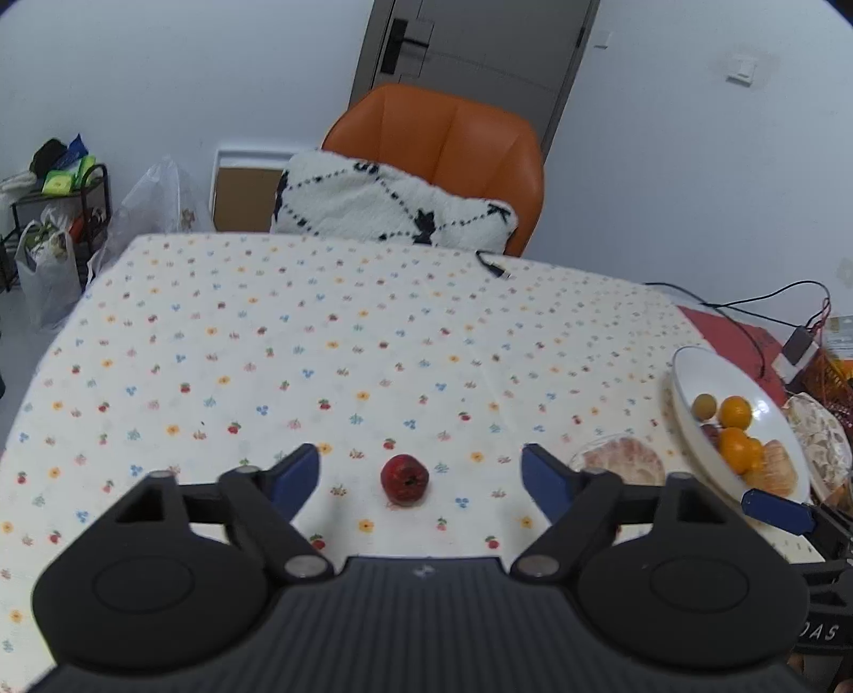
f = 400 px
Q: Raising the minimum range of a depth filter until one of the small dark red fruit at pixel (404,477) or the orange at pixel (735,412) is dropped, which goes first?
A: the small dark red fruit
Q: Which border of the frame, left or right, lies furthest from the orange at pixel (735,412)?
A: left
Q: Comparing closeness to the camera, which of these claims is a mistake: the small dark red fruit at pixel (404,477) is nearer or the orange at pixel (735,412) is nearer?
A: the orange is nearer
Q: If you sort the orange at pixel (735,412) and the small dark red fruit at pixel (404,477) by negative x ascending, which is at index 0, the small dark red fruit at pixel (404,477) or the orange at pixel (735,412)?
A: the orange
Q: Which vertical rule-of-thirds line is the white plate at pixel (700,371) farther from: left or right?
A: left
Q: If something struck the white plate at pixel (700,371) on its left as seen in the photo, would the white plate at pixel (700,371) move toward the edge or the middle of the frame?
A: the edge
